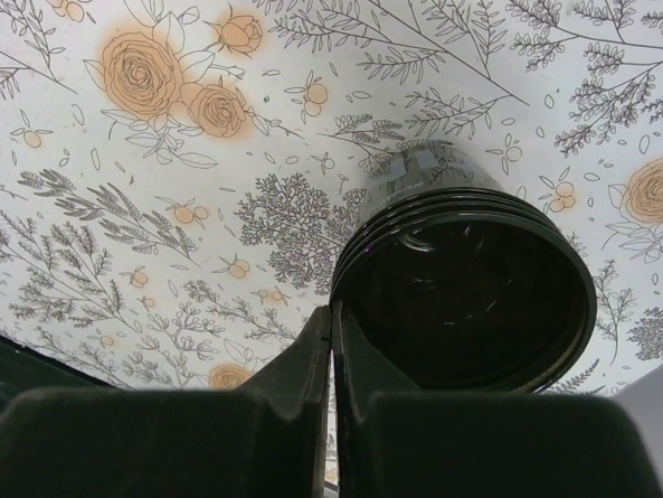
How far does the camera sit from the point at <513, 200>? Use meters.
The camera is 0.139 m from the point at <513, 200>.
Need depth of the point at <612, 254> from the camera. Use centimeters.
25.5 cm or so.
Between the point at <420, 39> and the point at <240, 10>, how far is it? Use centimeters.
Somewhere around 8.4 cm.
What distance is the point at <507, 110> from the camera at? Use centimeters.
21.8 cm.
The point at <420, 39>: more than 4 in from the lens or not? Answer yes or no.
Yes.
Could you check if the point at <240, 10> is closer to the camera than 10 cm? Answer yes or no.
No.
